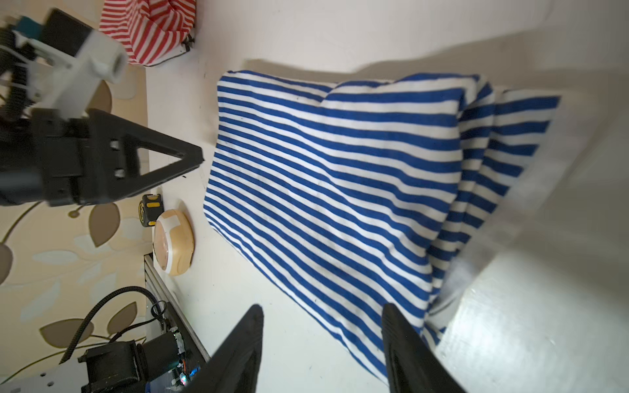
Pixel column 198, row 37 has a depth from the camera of 30.9cm.
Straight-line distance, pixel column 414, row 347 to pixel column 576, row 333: 9.1cm.
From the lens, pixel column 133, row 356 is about 39.2cm away.
